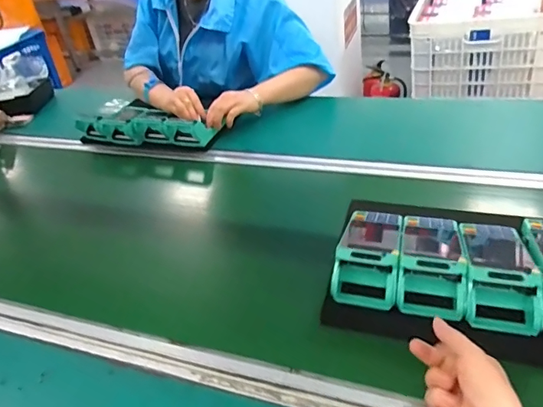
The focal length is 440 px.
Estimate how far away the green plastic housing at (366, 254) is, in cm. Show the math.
Edge pixels: (372, 211), (360, 307)
Actual size ≈ 12.9 cm
Size in the image = √((372 − 360)² + (307 − 211)²) = 97 px
Distance from the camera = focal length × actual size ÷ size in the image = 440 × 12.9 ÷ 97 = 58.5 cm
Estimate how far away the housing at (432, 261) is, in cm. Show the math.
Edge pixels: (431, 217), (431, 318)
Actual size ≈ 12.9 cm
Size in the image = 318 − 217 = 101 px
Distance from the camera = focal length × actual size ÷ size in the image = 440 × 12.9 ÷ 101 = 56.2 cm
